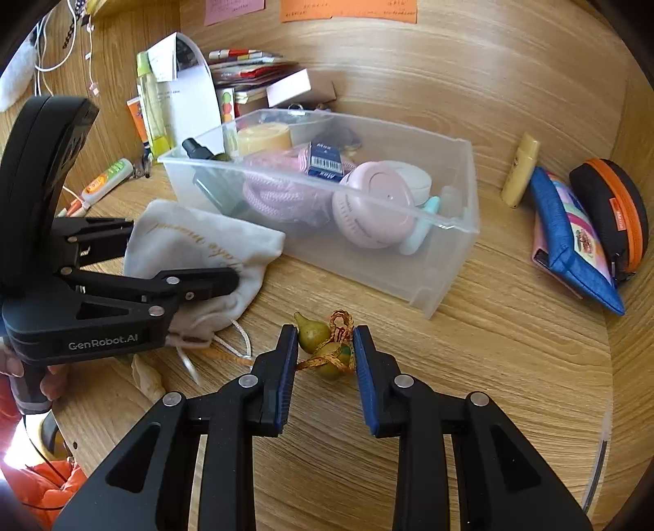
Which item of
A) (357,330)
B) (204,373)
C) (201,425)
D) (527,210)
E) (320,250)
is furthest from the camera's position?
(527,210)

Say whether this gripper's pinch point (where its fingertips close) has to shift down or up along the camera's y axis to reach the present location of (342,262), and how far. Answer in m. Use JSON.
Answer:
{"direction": "up", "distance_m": 0.042}

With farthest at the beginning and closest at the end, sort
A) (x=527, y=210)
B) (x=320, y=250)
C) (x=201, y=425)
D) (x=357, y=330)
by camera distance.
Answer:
1. (x=527, y=210)
2. (x=320, y=250)
3. (x=357, y=330)
4. (x=201, y=425)

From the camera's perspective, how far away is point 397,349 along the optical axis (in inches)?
5.73

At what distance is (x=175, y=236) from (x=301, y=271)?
0.307ft

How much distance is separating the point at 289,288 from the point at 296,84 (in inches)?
10.55

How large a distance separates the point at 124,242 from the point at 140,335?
3.69 inches

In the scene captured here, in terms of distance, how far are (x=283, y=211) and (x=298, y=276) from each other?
5.0 centimetres

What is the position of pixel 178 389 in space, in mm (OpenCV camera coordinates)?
(-88, 72, 123)

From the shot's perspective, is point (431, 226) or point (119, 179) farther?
point (119, 179)

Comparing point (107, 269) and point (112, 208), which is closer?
point (107, 269)

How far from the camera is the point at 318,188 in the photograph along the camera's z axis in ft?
0.429

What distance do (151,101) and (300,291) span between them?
0.405m

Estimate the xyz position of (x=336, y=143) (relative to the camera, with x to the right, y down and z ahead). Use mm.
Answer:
(16, -147, 265)

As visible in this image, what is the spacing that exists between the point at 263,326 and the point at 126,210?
0.275m

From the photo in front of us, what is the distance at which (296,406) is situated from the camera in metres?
0.123

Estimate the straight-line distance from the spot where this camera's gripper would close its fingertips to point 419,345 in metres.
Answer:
0.064

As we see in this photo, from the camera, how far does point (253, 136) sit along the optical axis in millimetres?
207

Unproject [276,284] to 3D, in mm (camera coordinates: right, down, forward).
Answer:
(-33, 9, 180)

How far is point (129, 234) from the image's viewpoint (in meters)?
0.136

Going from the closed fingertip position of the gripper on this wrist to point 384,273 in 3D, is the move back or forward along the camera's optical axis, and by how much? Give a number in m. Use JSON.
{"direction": "forward", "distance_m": 0.028}

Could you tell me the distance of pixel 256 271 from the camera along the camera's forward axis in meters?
0.170

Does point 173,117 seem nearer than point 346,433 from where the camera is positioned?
No

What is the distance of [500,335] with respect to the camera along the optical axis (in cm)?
14.7

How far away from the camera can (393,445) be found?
0.107m

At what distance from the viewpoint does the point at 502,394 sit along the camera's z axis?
118 millimetres

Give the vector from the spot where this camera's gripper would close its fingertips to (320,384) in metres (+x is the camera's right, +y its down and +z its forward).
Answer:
(-0.003, 0.027, 0.003)
